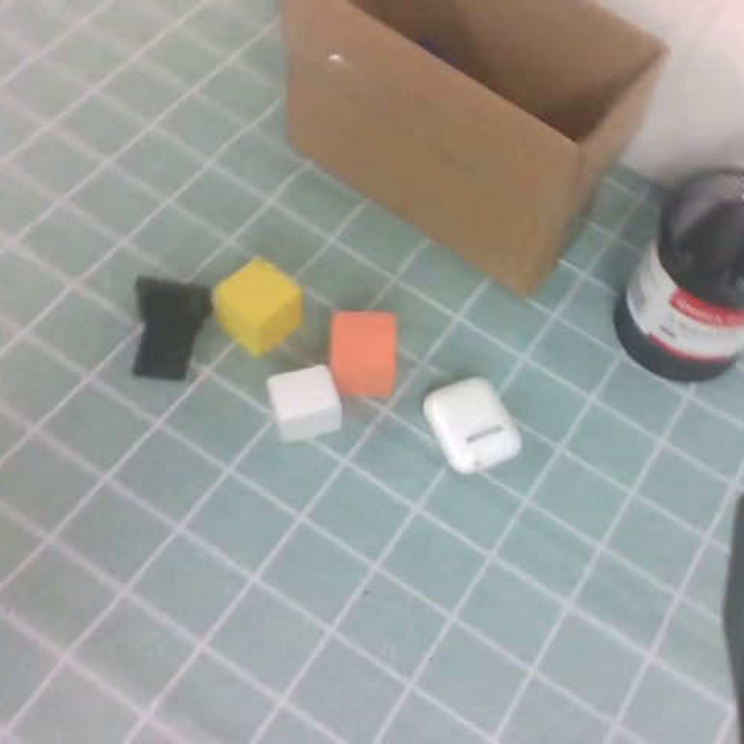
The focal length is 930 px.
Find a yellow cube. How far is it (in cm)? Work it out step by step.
Position in the image: (258, 303)
Edge pixels: (233, 274), (285, 337)
Size in the image = √((285 − 233)² + (337 − 274)²) = 82 px
Real size ≈ 4.7 cm
Depth = focal length × real size ÷ size in the image = 930 × 4.7 ÷ 82 = 53.3 cm
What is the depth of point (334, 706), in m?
0.450
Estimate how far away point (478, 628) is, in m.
0.480
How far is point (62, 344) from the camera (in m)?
0.529
